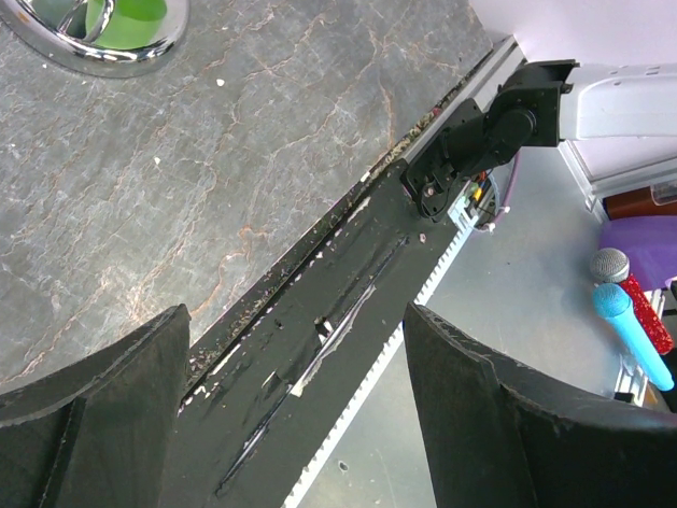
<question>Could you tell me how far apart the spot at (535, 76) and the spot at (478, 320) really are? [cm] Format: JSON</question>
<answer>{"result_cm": 26.7}</answer>
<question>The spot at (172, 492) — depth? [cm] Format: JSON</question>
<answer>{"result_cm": 30.8}</answer>
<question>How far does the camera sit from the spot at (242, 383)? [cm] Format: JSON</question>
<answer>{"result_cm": 35.8}</answer>
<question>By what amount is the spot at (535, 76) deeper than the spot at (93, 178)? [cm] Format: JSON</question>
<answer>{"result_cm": 15.3}</answer>
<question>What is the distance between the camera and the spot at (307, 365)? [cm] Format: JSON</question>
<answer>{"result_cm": 39.7}</answer>
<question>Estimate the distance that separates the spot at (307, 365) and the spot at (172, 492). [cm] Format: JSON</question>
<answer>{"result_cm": 14.1}</answer>
